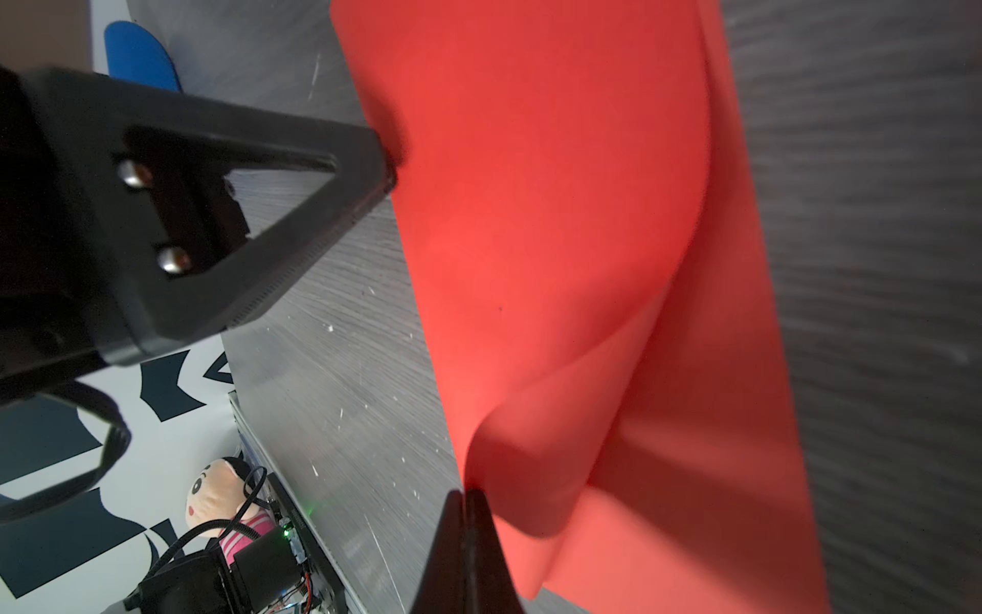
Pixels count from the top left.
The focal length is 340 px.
Compared with the fingertips, the curling red sheet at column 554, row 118 sits off to the side by 1.8 centimetres right.
In the gripper's forward direction, the gap from the tips to the curling red sheet measures 1.6 centimetres.
In the gripper frame, the curling red sheet's up/down displacement from the approach line is 8.9 centimetres up.
